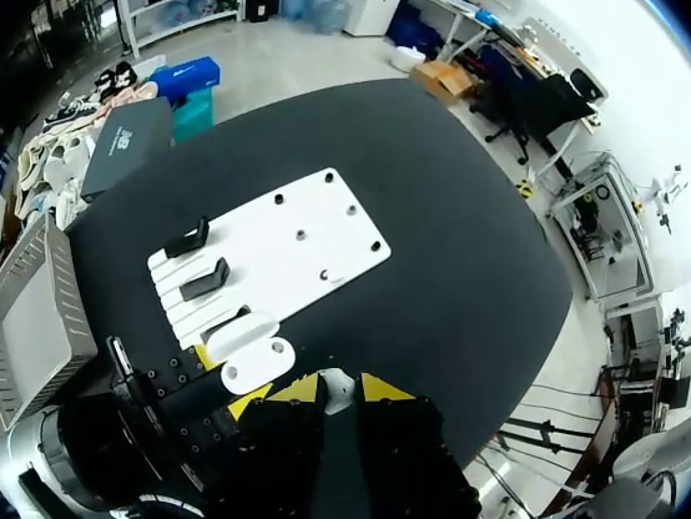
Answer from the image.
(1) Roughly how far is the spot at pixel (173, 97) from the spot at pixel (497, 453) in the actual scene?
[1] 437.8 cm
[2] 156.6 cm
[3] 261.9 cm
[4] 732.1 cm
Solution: 3
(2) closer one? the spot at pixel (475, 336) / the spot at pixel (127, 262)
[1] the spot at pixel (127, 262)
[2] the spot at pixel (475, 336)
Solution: 1
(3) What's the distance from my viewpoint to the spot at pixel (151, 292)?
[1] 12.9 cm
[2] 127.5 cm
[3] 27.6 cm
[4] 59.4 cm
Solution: 3
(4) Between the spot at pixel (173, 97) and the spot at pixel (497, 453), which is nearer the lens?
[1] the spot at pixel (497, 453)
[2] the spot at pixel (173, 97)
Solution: 2
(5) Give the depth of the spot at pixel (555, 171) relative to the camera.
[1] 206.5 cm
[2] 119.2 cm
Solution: 1
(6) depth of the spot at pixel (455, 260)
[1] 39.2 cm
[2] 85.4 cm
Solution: 1
